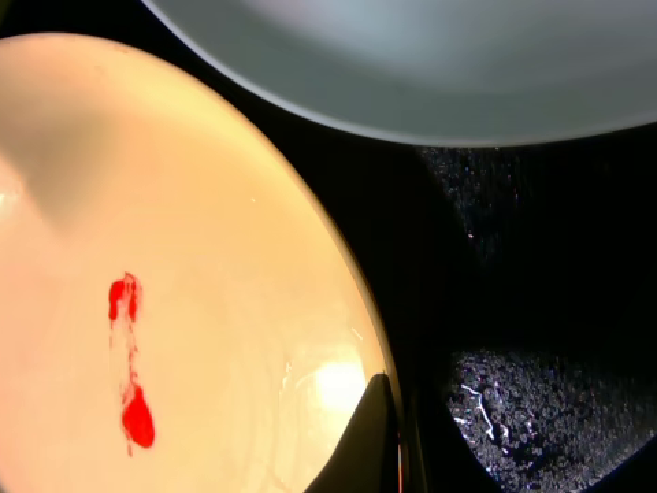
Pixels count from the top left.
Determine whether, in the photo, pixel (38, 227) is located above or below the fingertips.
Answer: In the photo, pixel (38, 227) is above the fingertips.
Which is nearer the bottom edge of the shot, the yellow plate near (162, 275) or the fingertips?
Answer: The fingertips are nearer the bottom of the shot than the yellow plate near (162, 275).
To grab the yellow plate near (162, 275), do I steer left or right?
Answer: I'd say left.
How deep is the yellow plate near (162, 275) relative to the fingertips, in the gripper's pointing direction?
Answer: The yellow plate near (162, 275) is 0.9 in ahead.
